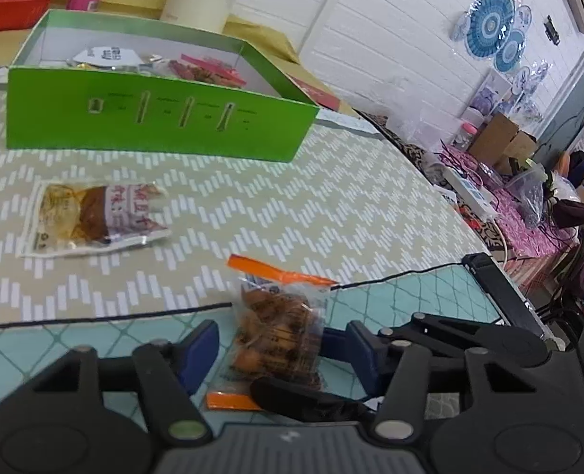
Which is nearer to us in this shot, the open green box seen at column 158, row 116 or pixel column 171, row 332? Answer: pixel column 171, row 332
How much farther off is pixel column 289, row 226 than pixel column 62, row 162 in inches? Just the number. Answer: 2.6
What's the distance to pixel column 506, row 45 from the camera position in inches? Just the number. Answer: 43.3
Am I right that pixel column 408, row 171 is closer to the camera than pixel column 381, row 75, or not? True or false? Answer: True.
